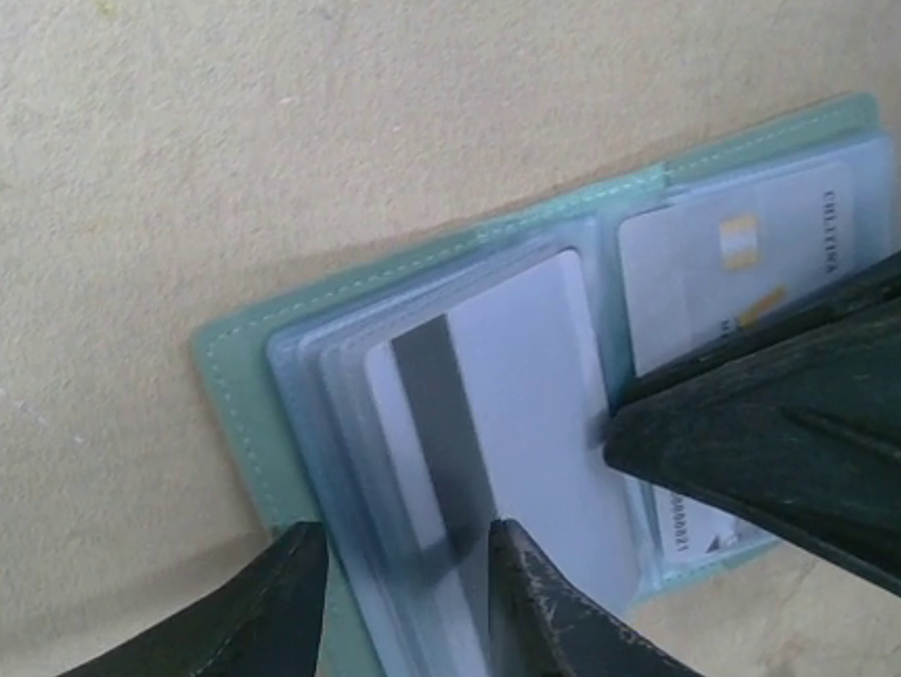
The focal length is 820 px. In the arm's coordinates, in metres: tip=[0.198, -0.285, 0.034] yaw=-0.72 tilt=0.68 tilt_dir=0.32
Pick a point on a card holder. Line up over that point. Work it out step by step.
Card holder: at (371, 407)
Going straight down, the gripper lands at: (389, 521)
Offset right in the picture ~ -0.004 m
Offset up in the picture ~ 0.023 m
Picture right, in the arm's axes = (cos(yaw), sin(yaw)) = (cos(-0.72), sin(-0.72)) = (0.752, -0.659)
Picture up, in the arm's axes = (-sin(yaw), cos(yaw)) = (0.659, 0.752)
Move = offset right * picture right + offset up * picture up = -0.004 * (0.752, -0.659) + 0.023 * (0.659, 0.752) = (0.012, 0.020) m
New position = tip + move = (0.198, -0.285) + (0.012, 0.020) = (0.210, -0.265) m
Length of the move = sqrt(0.012**2 + 0.020**2) = 0.023 m
Lined up already (within 0.02 m)? 0.023 >= 0.02, so no
